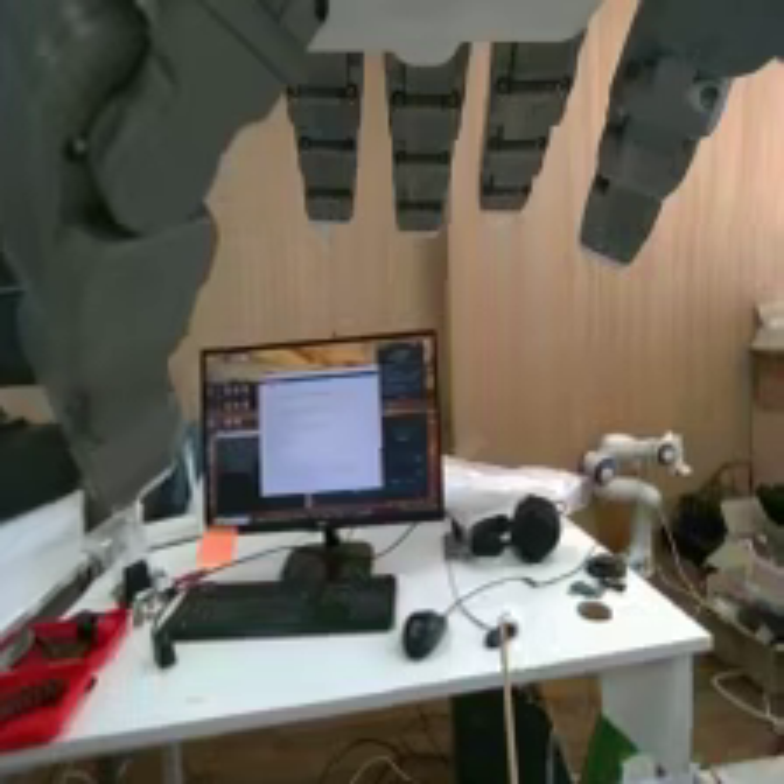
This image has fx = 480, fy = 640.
Query: how far is it the keyboard at <208, 610> to the monitor at <348, 432>
(Unit: centimetres) Reply in plain English.
Result: Around 39 cm, point to point.
Query: How much distance separates the camera from the monitor at <348, 432>? (Unit: centimetres) Reply in plain English.
Result: Somewhere near 107 cm.
Query: Need the monitor at <348, 432>'s length. (Unit: centimetres) Reply in plain English.
Result: That's around 53 cm.
Query: How far is the keyboard at <208, 610> from me, looking through this camera? (Unit: centimetres) Reply in plain English.
Result: Roughly 93 cm from the viewpoint.
